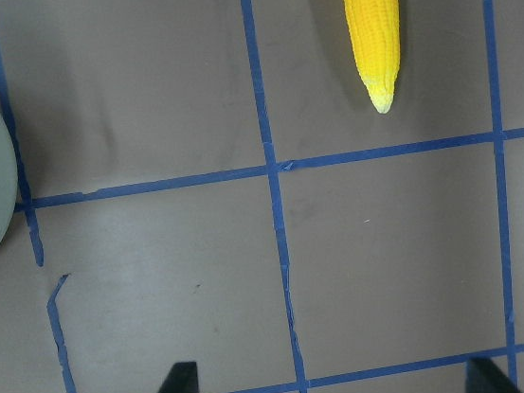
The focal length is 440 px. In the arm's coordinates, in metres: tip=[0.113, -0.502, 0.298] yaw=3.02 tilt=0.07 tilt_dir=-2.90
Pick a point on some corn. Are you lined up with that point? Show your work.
Corn: pixel (371, 2)
Going straight down, the gripper lands at: (291, 244)
Error right in the image ≈ 0.072 m
Error up in the image ≈ 0.223 m
Image right, in the arm's axes = (cos(yaw), sin(yaw)) = (cos(3.02), sin(3.02)) = (-0.993, 0.121)
Image up, in the arm's axes = (-sin(yaw), cos(yaw)) = (-0.121, -0.993)
Move = error right × image right + error up × image up = 0.072 × (-0.993, 0.121) + 0.223 × (-0.121, -0.993) = (-0.098, -0.213) m
Goal = tip + move = (0.113, -0.502) + (-0.098, -0.213) = (0.015, -0.715) m
Distance to move = √((-0.098)² + (-0.213)²) = 0.234 m
Lined up (within 0.02 m)? 0.234 ≥ 0.02, so no
